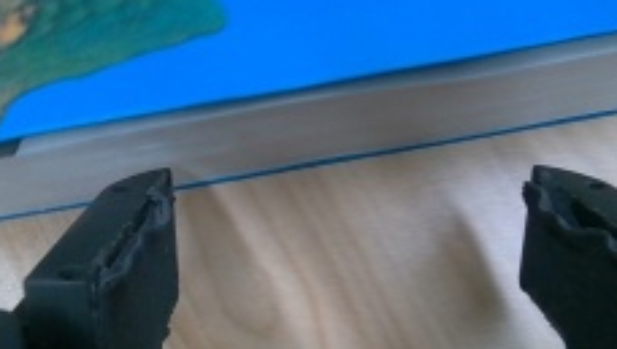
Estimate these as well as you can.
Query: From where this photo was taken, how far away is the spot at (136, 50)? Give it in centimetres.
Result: 8 cm
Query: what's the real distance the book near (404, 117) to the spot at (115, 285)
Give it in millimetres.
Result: 57 mm
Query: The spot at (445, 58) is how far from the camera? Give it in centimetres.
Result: 8 cm
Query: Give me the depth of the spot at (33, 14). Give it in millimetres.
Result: 84 mm
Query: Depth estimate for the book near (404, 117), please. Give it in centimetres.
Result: 10 cm
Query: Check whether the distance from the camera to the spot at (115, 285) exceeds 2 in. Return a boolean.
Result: True
